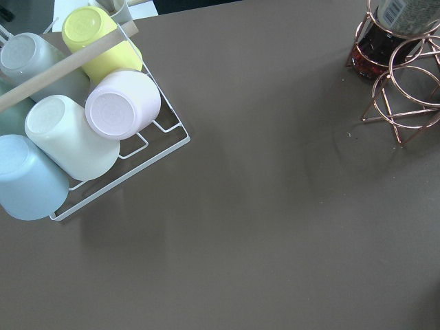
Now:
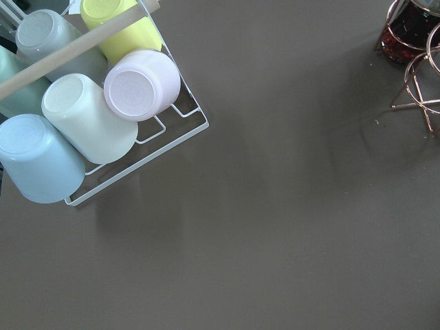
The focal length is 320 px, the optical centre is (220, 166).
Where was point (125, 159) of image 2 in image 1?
[108, 175]
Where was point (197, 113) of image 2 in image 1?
[179, 128]
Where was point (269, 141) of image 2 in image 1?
[248, 154]
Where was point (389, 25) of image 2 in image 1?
[357, 44]
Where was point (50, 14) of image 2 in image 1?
[32, 38]
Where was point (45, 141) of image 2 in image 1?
[28, 160]
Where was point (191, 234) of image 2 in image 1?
[174, 245]
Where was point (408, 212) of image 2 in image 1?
[380, 220]
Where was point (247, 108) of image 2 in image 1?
[227, 123]
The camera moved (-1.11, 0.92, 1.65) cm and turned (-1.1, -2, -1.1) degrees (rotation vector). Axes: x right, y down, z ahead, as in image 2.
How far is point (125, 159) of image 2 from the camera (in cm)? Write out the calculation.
Same point in image 1: (108, 175)
Lens distortion: small
With the camera's turn undone = (108, 175) rotated by (1.1, 2, 1.1) degrees = (120, 167)
Disparity in y = 167 - 159 = 8 px, too small to triangulate
Depth ≈ 46.2 cm
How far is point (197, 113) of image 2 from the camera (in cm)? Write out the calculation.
Same point in image 1: (179, 128)
Lens distortion: small
With the camera's turn undone = (179, 128) rotated by (1.1, 2, 1.1) degrees = (191, 121)
Disparity in y = 121 - 113 = 8 px, too small to triangulate
Depth ≈ 46.4 cm
